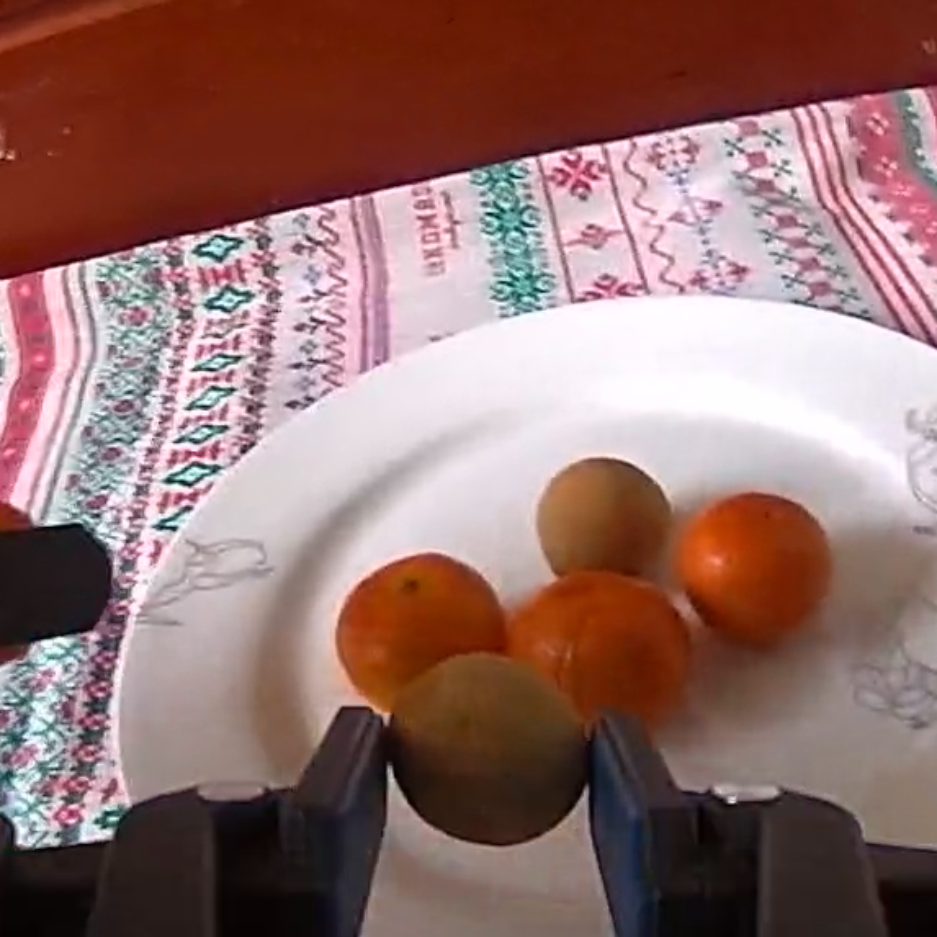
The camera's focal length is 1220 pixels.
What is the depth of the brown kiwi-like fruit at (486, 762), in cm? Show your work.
Actual size ≈ 2.3 cm
Endpoints: (480, 845), (495, 654)
Size in the image = sqrt((495 - 480)^2 + (845 - 654)^2) = 192 px
Depth = focal length * actual size / size in the image = 1220 * 2.3 / 192 = 14.6 cm
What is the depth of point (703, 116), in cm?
38.7
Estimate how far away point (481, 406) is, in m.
0.307
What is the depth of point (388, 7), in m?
0.362
